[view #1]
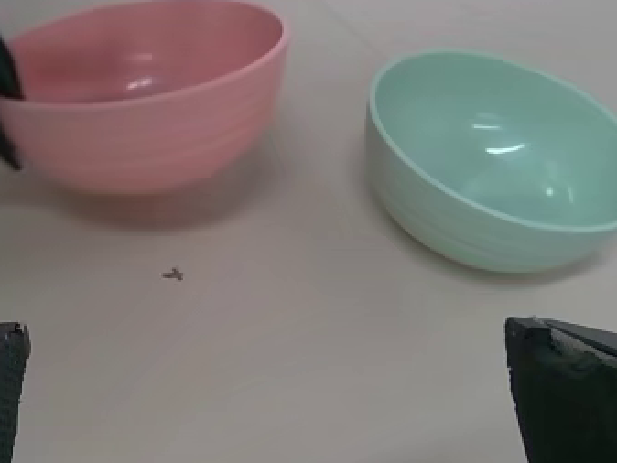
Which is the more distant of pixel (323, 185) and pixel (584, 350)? Pixel (323, 185).
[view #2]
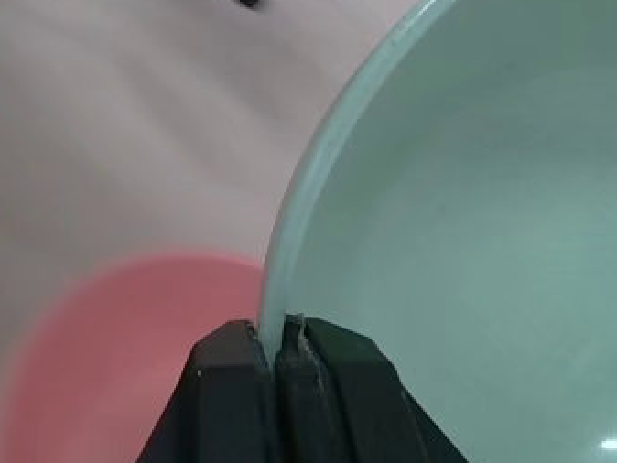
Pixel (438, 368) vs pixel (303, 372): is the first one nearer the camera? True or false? False.
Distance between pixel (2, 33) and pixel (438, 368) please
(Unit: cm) 26 cm.
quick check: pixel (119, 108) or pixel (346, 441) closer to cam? Pixel (346, 441).
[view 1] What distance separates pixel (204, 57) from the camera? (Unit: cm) 36 cm.
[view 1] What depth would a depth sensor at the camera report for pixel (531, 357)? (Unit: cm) 10 cm.
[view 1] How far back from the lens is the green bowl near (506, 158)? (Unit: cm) 41 cm.
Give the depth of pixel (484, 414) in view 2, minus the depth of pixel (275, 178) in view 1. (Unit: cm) -23 cm.
